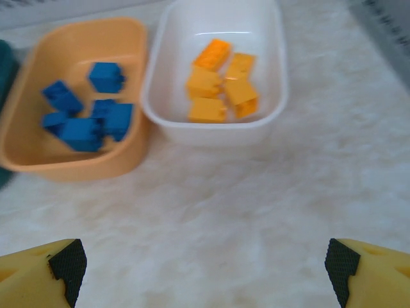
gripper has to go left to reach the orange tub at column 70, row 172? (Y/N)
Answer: Y
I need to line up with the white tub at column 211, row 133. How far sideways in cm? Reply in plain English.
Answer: About 0.7 cm right.
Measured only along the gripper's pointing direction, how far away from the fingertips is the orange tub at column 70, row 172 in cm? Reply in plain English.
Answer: About 17.0 cm, forward only.
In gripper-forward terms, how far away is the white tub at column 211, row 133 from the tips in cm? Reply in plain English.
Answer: Around 18.8 cm forward.
